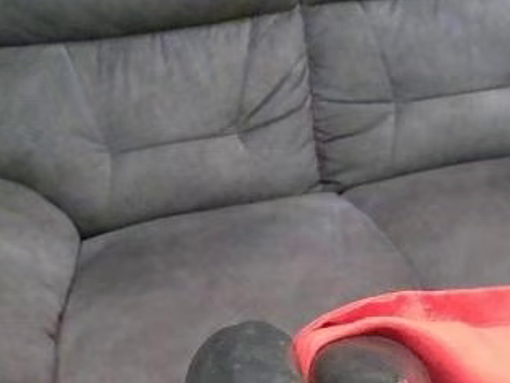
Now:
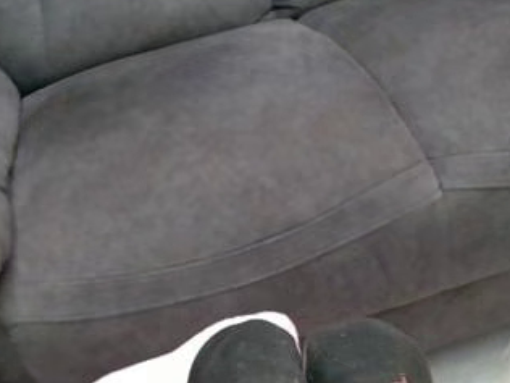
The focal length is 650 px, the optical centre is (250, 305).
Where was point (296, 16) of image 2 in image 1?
[341, 191]
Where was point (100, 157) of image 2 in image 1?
[145, 313]
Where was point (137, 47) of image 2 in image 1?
[193, 207]
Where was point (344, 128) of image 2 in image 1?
hidden
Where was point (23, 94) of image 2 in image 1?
[83, 239]
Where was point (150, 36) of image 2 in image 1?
[205, 198]
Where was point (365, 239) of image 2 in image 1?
out of view
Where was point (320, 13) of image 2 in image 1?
[363, 191]
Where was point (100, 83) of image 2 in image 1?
[154, 238]
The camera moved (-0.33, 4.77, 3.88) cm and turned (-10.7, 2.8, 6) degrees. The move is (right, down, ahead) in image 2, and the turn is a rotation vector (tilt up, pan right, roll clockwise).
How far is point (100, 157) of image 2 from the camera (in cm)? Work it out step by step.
In image 1: (145, 313)
Lens distortion: small
Without the rotation = (145, 313) rotated by (10.7, -2.8, -6) degrees = (105, 203)
Shift in y = 203 - 157 = 46 px
Pixels from centre = 203 - 305 = -102 px
Depth = (focal length * move down - pixels from centre * move ahead) / shift = (650 * 4.77 - (-102) * 3.88) / 46 = (3100.5 - (-395.76)) / 46 = 3496.26 / 46 = 76.0 cm
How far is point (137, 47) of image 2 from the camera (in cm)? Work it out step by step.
In image 1: (193, 207)
Lens distortion: small
Without the rotation = (193, 207) rotated by (10.7, -2.8, -6) degrees = (140, 86)
Shift in y = 86 - 47 = 39 px
Pixels from centre = 86 - 305 = -219 px
Depth = (focal length * move down - pixels from centre * move ahead) / shift = (650 * 4.77 - (-219) * 3.88) / 39 = (3100.5 - (-849.72)) / 39 = 3950.22 / 39 = 101.3 cm
